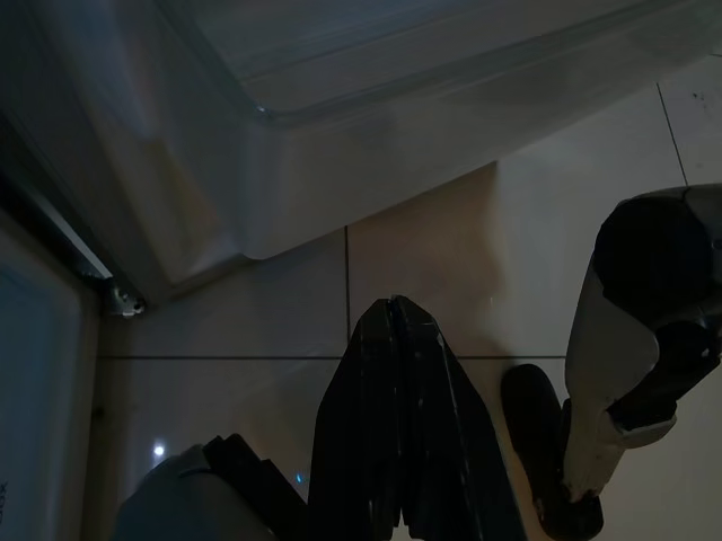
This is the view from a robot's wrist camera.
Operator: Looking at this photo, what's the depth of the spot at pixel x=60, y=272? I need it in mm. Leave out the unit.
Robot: 385
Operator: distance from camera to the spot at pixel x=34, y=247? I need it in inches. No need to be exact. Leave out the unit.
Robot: 13
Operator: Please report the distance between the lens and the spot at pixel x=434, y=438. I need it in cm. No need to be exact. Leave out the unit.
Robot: 7
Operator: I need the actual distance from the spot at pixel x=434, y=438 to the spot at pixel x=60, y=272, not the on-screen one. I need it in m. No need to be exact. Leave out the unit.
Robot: 0.42
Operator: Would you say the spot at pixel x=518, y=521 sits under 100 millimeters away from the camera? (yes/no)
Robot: yes
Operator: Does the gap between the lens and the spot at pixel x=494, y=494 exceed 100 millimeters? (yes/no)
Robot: no
